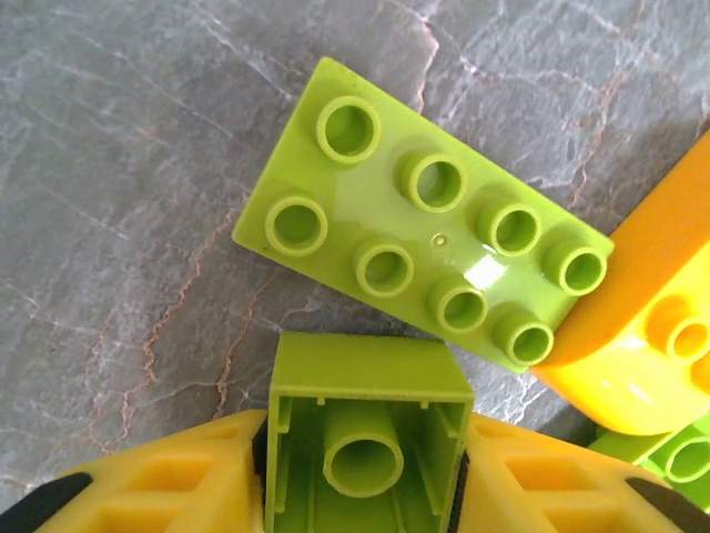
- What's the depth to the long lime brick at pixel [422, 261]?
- From the lens, the long lime brick at pixel [422, 261] is about 76 mm away.
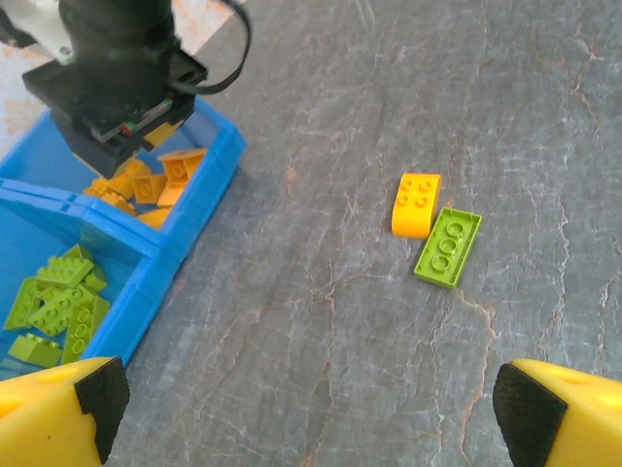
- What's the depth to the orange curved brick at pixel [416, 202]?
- From the lens, the orange curved brick at pixel [416, 202] is about 321 mm away.
